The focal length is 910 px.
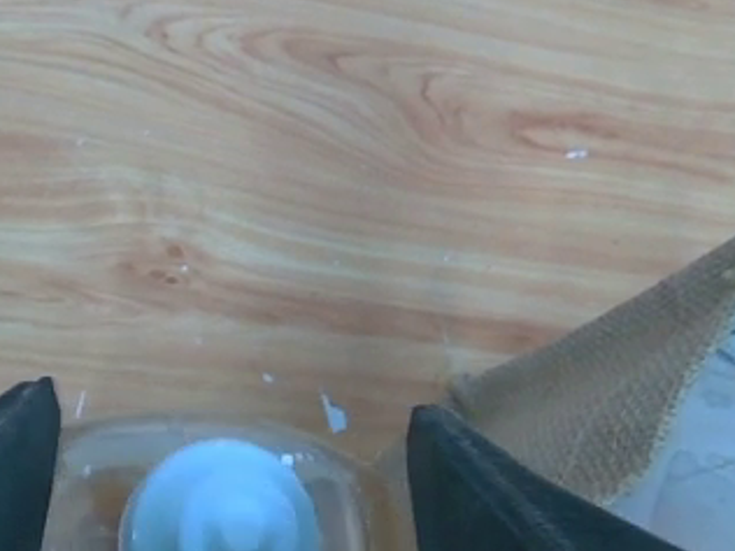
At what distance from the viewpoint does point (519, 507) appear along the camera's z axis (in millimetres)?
101

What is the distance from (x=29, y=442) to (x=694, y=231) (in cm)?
34.4

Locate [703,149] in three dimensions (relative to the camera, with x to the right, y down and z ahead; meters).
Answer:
(0.147, -0.055, 0.427)

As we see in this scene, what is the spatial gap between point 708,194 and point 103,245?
262mm

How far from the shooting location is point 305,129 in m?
0.368

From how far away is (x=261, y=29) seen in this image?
1.234 ft

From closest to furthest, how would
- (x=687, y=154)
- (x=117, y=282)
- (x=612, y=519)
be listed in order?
(x=612, y=519) → (x=117, y=282) → (x=687, y=154)

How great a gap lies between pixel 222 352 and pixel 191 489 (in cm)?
20.1

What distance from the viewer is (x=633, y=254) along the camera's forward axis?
39.9 cm

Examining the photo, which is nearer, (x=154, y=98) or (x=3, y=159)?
(x=3, y=159)

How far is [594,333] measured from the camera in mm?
251

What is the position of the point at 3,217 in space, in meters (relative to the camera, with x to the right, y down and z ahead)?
(-0.133, -0.022, 0.318)

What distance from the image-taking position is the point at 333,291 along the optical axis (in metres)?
0.351

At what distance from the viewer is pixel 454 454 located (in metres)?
0.123

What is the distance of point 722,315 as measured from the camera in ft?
0.695

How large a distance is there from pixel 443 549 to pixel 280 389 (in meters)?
0.208

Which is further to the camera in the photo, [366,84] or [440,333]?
[366,84]

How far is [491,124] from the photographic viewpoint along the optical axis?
1.301 ft

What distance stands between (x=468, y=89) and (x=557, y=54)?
4.8 centimetres

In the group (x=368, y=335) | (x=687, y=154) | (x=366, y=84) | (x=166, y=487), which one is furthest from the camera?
(x=687, y=154)

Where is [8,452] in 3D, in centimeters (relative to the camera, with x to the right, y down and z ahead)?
(-4.8, 2.4, 11.6)

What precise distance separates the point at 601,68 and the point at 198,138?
0.187 meters

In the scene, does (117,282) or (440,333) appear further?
(440,333)
